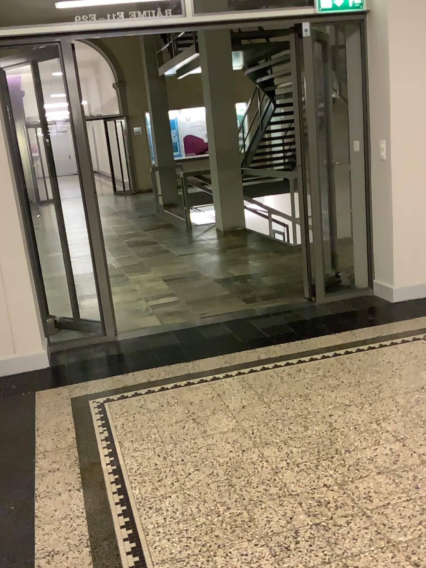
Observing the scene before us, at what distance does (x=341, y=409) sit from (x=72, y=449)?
135 centimetres

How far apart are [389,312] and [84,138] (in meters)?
2.52

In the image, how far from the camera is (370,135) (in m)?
4.61

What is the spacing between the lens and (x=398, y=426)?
284cm

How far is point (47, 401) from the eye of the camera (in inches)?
139

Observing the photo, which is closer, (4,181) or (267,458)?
(267,458)

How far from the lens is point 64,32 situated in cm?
396

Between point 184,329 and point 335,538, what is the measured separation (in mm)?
2534

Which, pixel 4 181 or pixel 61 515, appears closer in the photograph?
pixel 61 515

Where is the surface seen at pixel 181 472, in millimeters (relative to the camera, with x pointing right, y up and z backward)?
(-139, -825, -2646)

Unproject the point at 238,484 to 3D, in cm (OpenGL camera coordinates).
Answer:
(11, -83, -252)

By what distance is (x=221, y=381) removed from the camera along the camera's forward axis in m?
3.62

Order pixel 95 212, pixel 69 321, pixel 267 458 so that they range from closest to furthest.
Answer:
pixel 267 458, pixel 95 212, pixel 69 321

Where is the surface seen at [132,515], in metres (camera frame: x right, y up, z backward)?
(-0.31, -0.91, -2.36)

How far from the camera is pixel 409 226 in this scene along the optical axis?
184 inches

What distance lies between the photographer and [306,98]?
15.2 feet

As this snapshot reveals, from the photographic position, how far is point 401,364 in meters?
3.57

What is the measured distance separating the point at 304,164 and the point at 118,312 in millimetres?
1906

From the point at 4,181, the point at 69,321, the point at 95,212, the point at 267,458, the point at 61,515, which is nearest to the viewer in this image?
the point at 61,515

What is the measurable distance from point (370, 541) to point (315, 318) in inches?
97.9

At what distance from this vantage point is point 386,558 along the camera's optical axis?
2.01 m

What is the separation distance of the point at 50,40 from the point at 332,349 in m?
2.72
